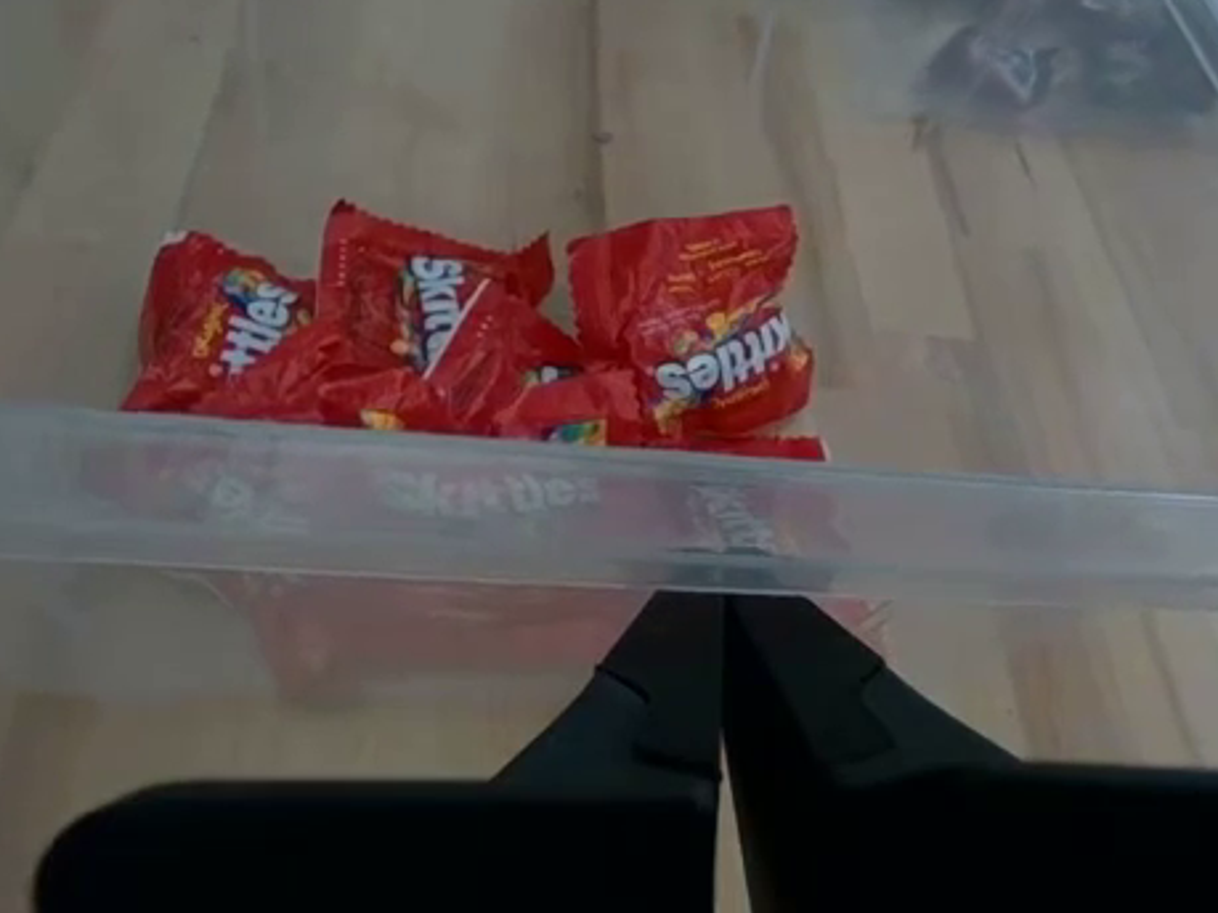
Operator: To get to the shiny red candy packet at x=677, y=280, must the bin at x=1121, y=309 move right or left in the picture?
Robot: left
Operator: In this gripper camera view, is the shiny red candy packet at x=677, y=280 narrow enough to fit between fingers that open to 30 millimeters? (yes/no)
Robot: no
